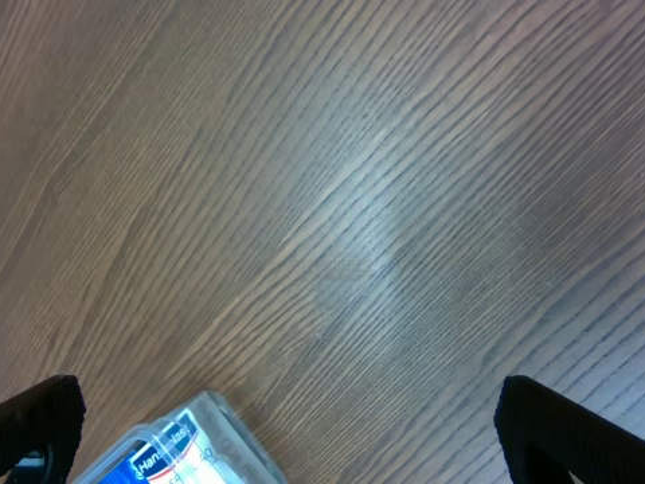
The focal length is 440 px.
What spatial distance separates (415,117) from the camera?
32.0cm

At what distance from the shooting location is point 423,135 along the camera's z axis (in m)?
0.319

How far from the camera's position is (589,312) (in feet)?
0.997

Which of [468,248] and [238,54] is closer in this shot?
[468,248]

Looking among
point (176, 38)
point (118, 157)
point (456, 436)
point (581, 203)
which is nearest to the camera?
point (581, 203)

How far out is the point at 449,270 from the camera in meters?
0.324

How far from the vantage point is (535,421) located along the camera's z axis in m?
0.084

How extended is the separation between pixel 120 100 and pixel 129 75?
0.023 m

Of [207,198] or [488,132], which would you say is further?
[207,198]

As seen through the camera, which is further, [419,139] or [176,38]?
[176,38]

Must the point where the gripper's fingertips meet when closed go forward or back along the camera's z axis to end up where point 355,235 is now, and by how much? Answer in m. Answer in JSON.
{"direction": "forward", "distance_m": 0.244}

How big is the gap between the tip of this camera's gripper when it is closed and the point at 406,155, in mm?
259

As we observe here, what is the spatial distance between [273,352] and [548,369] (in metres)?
0.203

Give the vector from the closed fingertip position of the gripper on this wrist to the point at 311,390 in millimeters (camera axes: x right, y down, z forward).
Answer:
(-1, 88, 265)

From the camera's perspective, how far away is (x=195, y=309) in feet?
1.248

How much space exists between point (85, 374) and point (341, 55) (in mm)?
385

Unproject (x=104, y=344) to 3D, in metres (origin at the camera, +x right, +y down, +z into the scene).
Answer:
(-0.215, 0.101, 0.411)

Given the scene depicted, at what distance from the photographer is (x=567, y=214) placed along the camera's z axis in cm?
30.2

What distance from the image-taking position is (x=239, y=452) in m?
0.353

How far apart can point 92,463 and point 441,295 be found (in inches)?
15.24

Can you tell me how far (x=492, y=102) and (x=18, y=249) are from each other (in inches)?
18.22

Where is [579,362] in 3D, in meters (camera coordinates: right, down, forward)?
(0.172, 0.081, 0.308)

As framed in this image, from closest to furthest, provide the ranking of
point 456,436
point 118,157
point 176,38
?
1. point 456,436
2. point 176,38
3. point 118,157

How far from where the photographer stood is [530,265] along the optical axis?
310 mm

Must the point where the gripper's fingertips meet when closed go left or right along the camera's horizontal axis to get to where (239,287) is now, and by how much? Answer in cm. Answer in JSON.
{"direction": "left", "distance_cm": 6.2}

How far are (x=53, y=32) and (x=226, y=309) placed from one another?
313 millimetres

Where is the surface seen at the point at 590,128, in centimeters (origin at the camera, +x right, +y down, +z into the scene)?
(17.1, -7.3, 29.4)
